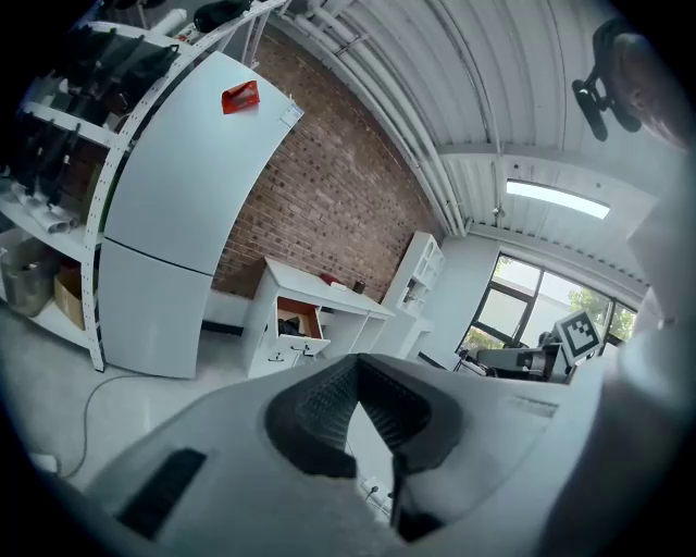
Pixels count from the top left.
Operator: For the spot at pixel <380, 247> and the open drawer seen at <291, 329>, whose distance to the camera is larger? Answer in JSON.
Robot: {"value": "spot at pixel <380, 247>"}
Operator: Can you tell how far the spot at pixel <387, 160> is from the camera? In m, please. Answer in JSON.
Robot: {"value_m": 1.66}
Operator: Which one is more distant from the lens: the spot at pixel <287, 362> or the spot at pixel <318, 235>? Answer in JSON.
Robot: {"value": "spot at pixel <318, 235>"}
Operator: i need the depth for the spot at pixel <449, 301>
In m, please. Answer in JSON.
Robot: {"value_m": 2.88}
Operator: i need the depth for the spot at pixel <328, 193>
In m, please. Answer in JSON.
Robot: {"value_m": 1.40}
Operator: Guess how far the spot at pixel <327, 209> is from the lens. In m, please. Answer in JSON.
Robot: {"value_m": 1.46}
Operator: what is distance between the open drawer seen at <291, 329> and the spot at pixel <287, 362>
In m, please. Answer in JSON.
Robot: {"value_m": 0.40}
